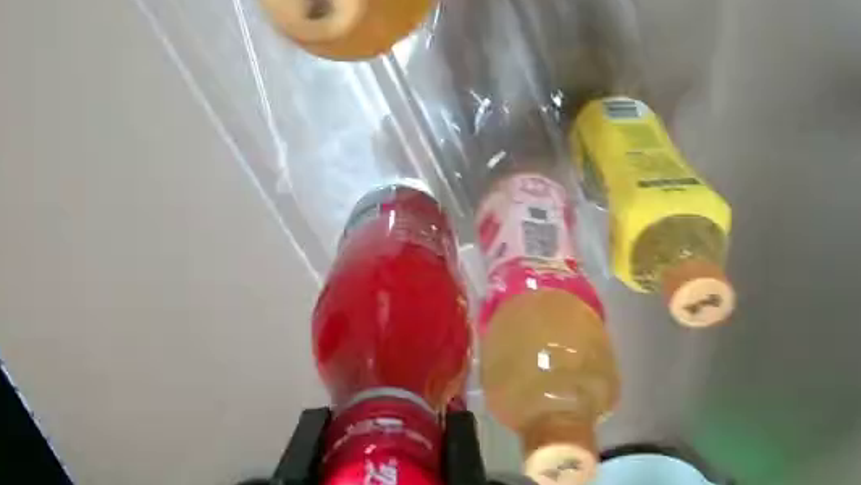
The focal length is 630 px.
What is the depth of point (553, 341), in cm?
28.4
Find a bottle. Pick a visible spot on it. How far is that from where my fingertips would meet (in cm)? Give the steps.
Where the fingertips would meet: at (391, 442), depth ≈ 15.6 cm
Bottle: at (391, 311), depth ≈ 18.4 cm
Ahead = object depth - fingertip depth = 18.4 - 15.6 = 2.8 cm
Right of the fingertips ≈ -0.1 cm
Down from the fingertips ≈ -2.9 cm
Straight-line distance = √(ahead² + right² + down²) = √(2.8² + (-0.1)² + (-2.9)²) = 4.0 cm
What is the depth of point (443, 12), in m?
0.446
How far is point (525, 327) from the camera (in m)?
0.292
